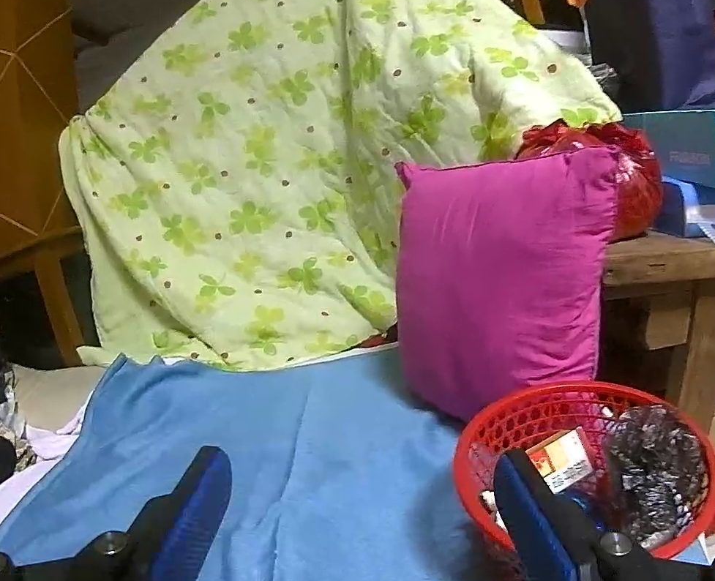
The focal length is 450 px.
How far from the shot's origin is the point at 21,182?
39.39 inches

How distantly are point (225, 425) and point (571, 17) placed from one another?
1572 millimetres

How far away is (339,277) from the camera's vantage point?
1153 mm

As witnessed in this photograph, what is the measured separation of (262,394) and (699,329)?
0.790 m

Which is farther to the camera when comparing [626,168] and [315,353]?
[315,353]

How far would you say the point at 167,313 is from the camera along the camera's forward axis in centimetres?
119.1

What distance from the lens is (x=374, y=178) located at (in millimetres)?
1023

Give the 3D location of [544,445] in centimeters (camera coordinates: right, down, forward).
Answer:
(17.7, 14.3, 37.9)

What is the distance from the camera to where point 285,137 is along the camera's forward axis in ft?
3.903

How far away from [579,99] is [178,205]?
3.390 feet

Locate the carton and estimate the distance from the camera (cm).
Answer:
(563, 456), 37.2 cm

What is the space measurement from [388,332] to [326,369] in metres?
0.243

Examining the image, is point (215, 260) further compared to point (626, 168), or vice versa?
point (215, 260)

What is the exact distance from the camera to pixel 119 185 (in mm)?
1179

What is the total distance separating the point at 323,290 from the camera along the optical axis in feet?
3.795

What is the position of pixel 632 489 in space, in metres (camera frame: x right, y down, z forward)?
(0.225, 0.156, 0.289)

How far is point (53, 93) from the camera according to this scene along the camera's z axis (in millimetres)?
1120

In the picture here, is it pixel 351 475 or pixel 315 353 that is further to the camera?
pixel 315 353
